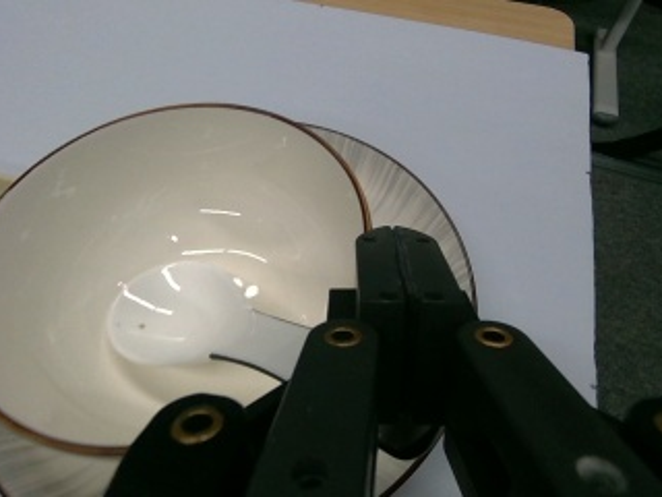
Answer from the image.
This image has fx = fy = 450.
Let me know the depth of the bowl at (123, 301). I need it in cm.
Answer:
About 17.2 cm.
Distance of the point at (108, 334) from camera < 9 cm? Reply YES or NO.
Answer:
NO.
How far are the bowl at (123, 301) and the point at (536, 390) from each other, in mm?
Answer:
About 154 mm.
